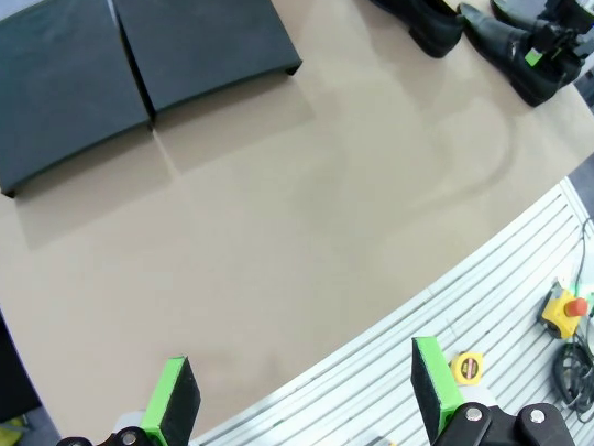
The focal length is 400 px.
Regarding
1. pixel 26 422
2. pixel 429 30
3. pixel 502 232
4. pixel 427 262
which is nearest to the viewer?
pixel 427 262

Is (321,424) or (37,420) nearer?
(321,424)

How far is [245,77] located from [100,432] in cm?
48.5

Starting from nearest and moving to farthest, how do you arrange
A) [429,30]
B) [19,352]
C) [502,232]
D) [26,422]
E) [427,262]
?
[19,352]
[427,262]
[429,30]
[502,232]
[26,422]

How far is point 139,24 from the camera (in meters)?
0.464

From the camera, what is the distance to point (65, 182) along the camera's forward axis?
1.568 ft

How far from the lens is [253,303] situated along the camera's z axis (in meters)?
0.484

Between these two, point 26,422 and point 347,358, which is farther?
point 26,422

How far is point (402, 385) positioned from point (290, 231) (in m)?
0.342

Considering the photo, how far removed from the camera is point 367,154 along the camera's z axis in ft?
1.901

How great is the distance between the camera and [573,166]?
2.239 feet

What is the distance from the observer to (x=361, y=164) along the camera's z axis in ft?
1.876

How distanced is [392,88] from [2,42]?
602mm

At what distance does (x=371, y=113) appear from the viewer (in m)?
0.603

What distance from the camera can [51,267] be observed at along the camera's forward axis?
0.443m

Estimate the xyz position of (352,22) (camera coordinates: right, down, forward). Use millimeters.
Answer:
(100, -363, 659)

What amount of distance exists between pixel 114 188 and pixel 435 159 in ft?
1.556

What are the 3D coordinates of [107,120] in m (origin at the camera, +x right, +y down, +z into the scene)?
(-0.233, -0.128, 0.446)

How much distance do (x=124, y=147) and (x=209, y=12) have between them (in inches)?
8.63

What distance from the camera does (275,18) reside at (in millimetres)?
520

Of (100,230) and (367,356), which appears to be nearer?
(100,230)

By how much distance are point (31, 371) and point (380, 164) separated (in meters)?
0.558

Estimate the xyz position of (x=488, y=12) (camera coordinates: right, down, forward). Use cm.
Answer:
(44.3, -49.4, 76.8)
